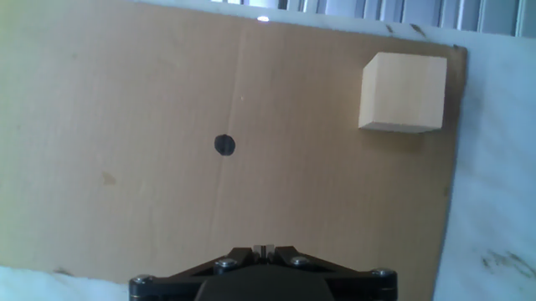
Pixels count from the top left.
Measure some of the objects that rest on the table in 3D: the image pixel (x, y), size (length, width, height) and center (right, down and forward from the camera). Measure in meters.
1. wooden cube: [403, 93], [0.064, 0.061, 0.063], [0.118, -0.049, 0.350] m

